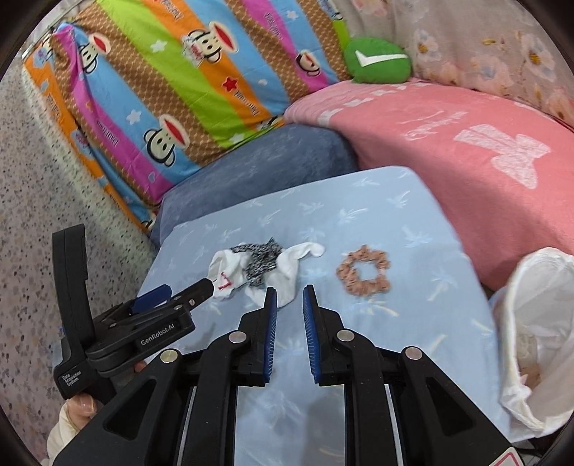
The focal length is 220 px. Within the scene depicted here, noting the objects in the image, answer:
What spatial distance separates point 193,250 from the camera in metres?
0.486

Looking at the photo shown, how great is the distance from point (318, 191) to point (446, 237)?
271 millimetres

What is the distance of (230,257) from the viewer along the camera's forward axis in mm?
345

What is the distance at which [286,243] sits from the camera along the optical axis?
1.245ft

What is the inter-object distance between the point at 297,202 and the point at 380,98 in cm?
57.6

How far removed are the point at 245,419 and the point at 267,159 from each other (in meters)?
0.721

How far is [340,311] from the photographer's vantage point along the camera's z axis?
26.0 centimetres

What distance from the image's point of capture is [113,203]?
2.307 feet

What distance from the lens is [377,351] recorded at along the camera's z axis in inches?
2.78

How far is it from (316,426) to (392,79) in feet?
4.175

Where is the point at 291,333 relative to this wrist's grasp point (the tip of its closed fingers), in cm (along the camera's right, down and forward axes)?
(0.2, 8.0, 13.4)

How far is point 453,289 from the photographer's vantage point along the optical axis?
0.702 feet

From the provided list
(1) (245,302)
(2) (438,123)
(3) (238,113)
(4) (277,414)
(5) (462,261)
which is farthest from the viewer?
(3) (238,113)

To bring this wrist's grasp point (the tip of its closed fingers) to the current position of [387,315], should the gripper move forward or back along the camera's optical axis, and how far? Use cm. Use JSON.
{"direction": "forward", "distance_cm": 10.3}

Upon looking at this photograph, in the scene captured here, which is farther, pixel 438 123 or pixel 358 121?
pixel 358 121

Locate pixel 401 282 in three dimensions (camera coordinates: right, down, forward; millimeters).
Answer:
(143, 52, 253)

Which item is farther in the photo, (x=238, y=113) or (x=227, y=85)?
(x=238, y=113)

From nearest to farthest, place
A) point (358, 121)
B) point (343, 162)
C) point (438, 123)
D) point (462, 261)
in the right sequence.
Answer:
point (462, 261)
point (438, 123)
point (358, 121)
point (343, 162)

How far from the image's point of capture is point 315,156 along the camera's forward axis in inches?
27.14

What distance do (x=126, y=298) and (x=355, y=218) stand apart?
0.860 meters

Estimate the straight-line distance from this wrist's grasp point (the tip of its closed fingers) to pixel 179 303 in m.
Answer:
0.087

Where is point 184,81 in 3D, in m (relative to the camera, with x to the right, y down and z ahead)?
(-0.412, -0.631, 0.636)

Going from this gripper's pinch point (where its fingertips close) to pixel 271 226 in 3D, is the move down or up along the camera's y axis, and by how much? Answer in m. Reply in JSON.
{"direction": "up", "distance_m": 0.064}

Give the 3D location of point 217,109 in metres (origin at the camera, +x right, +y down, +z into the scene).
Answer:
(-0.299, -0.552, 0.776)

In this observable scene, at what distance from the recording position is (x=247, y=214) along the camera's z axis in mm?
492

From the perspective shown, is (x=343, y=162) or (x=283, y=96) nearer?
(x=343, y=162)

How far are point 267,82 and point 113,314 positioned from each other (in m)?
1.006
